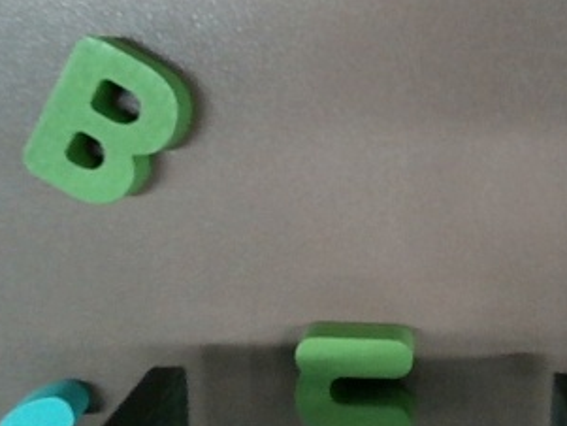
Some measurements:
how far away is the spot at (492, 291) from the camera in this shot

15.2 cm

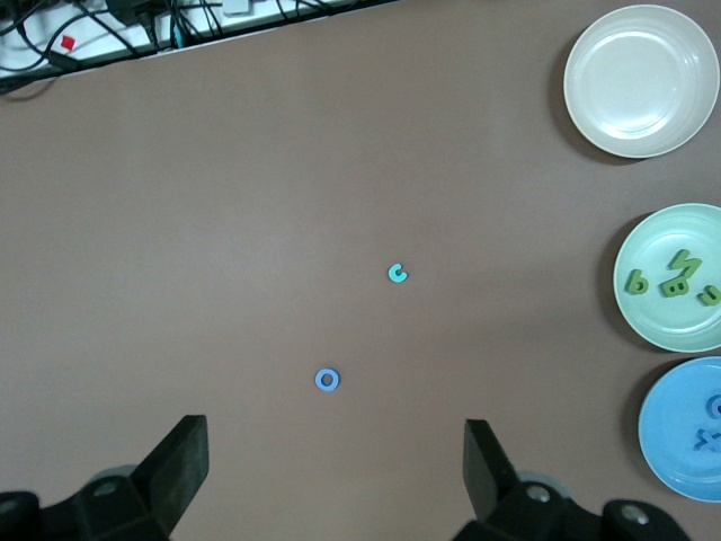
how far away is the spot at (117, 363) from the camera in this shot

64.3 cm

